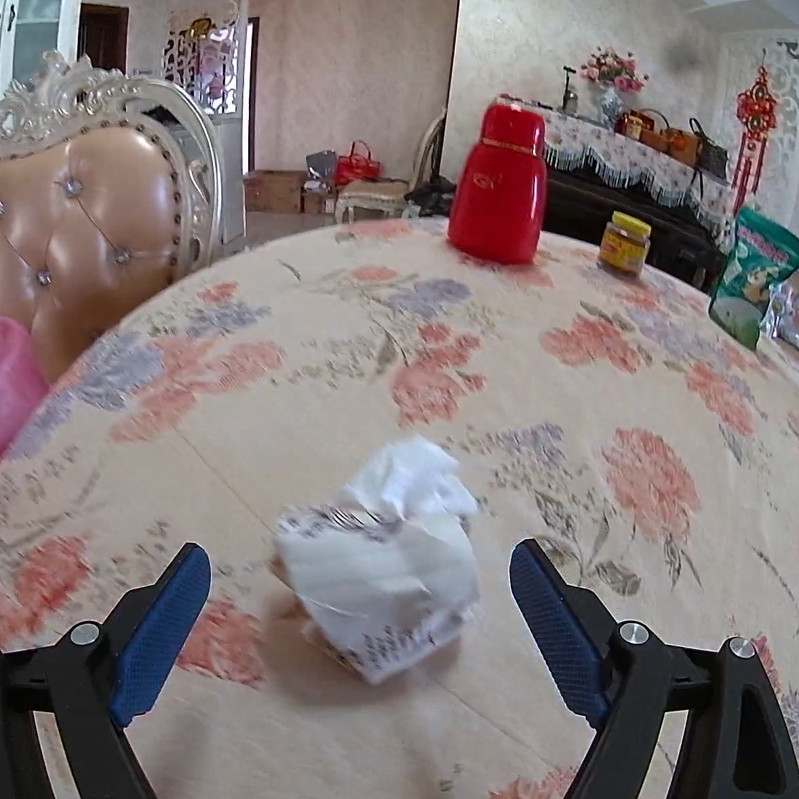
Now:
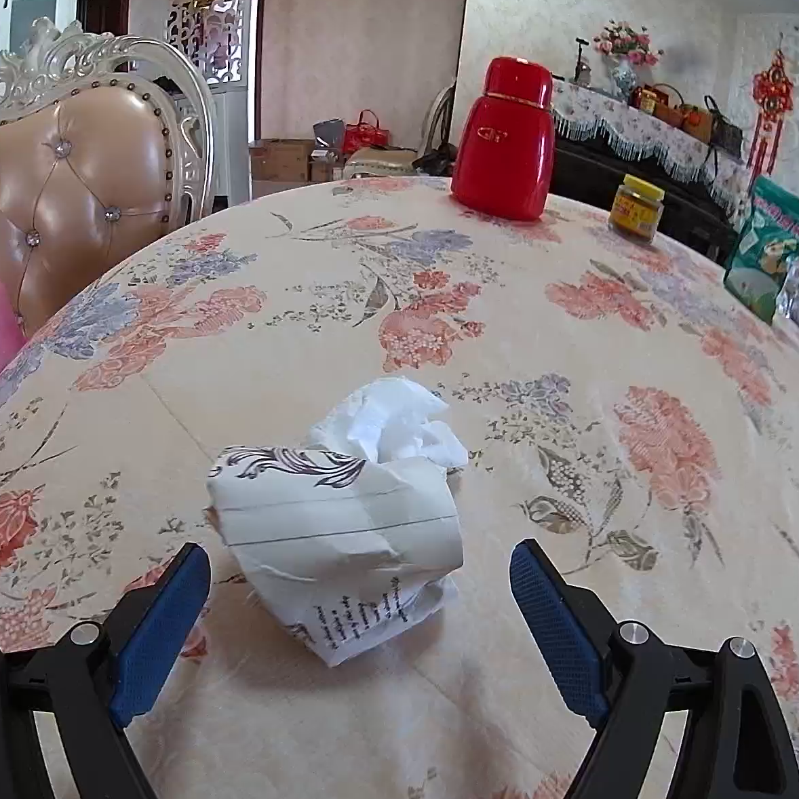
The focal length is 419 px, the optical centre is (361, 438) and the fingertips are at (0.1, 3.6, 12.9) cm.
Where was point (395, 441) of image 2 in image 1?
[417, 496]
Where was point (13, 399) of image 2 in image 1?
[47, 447]
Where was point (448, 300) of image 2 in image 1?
[451, 353]
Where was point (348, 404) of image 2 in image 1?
[375, 464]
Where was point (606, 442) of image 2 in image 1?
[594, 484]
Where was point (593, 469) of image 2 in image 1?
[583, 509]
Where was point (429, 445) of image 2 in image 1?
[445, 497]
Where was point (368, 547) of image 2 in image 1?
[406, 587]
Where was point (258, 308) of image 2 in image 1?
[278, 365]
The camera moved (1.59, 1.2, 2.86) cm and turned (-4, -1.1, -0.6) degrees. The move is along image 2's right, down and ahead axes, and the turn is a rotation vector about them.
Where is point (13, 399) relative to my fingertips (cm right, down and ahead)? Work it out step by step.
Same point in image 1: (47, 447)
Lens distortion: too large to triangulate
Depth ~ 19.7 cm
Right of the camera ~ -22.2 cm
Down from the camera ~ -2.4 cm
From the fingertips = (right, down, depth) - fingertips = (-22.2, -2.4, 19.7) - (0.1, 3.6, 12.9) = (-22.3, -6.0, 6.8) cm
If I closed now, would that point be between the fingertips? no
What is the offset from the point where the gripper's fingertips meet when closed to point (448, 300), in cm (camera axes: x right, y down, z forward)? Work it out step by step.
Same point in image 1: (451, 353)
Lens distortion: too large to triangulate
Depth ~ 29.7 cm
Right of the camera ~ 6.5 cm
Down from the camera ~ -10.3 cm
From the fingertips = (right, down, depth) - fingertips = (6.5, -10.3, 29.7) - (0.1, 3.6, 12.9) = (6.4, -13.9, 16.8) cm
If I closed now, would that point be between the fingertips? no
